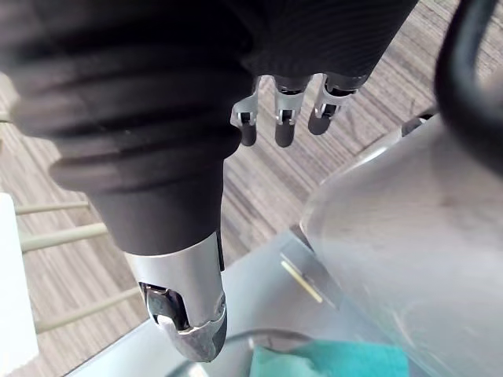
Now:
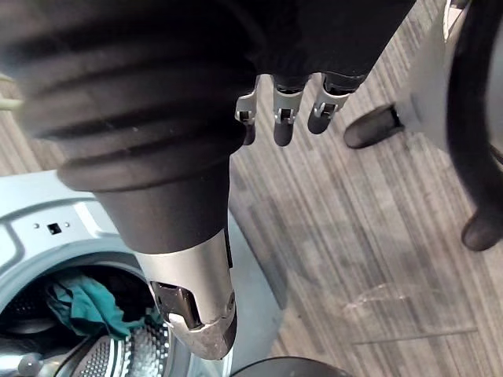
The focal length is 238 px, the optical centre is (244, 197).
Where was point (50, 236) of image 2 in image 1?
out of view
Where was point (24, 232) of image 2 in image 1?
out of view
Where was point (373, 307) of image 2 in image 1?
out of view
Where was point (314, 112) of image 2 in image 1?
on the gripper
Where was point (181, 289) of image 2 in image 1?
on the gripper
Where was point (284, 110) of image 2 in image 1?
on the gripper
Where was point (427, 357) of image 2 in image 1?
out of view
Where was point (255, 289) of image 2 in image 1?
out of view
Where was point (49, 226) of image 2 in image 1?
out of view
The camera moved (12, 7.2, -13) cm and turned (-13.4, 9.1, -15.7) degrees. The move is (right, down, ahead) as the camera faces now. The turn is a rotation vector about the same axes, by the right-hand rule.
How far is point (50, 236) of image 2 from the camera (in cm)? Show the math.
Match in image 1: out of view, so can't triangulate
Estimated depth ≈ 32.2 cm
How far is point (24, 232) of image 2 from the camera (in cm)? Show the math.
Match in image 1: out of view, so can't triangulate
Estimated depth ≈ 30.2 cm
